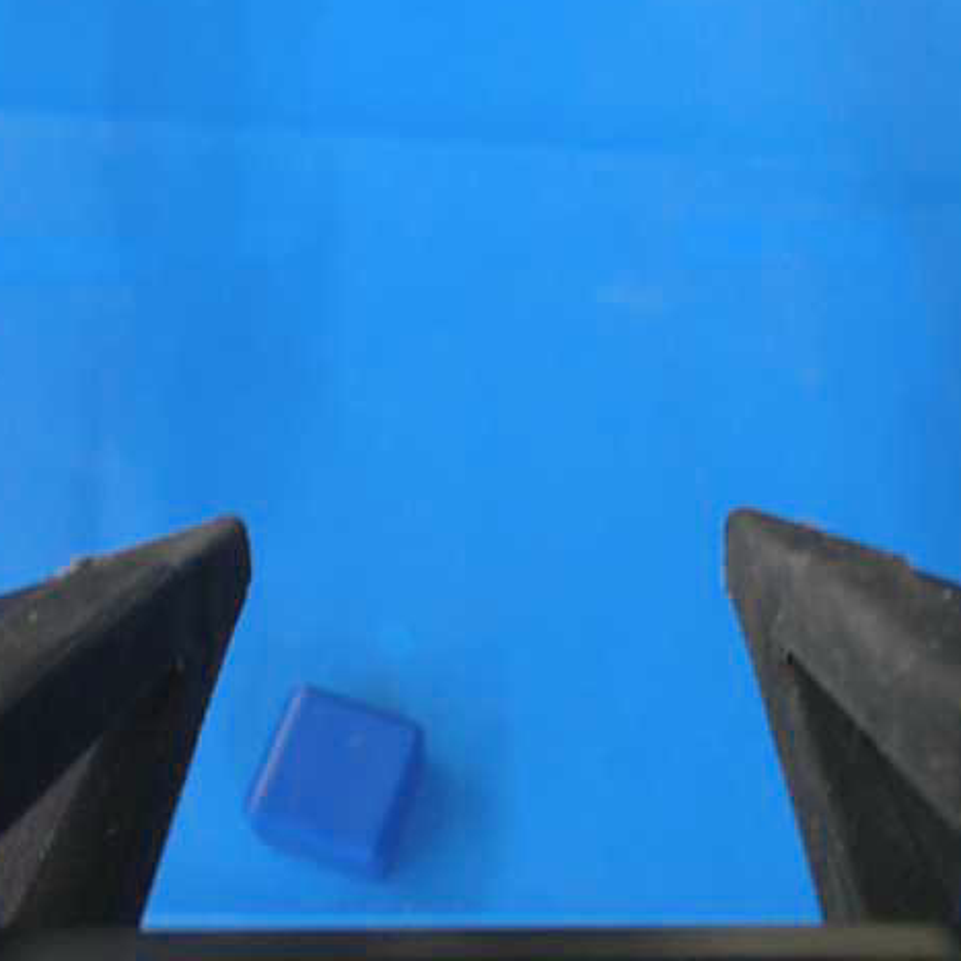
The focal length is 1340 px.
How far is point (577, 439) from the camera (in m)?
0.461
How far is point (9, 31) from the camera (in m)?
0.521
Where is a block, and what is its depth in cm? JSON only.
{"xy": [334, 780], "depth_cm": 37.1}
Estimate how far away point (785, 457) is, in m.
0.463
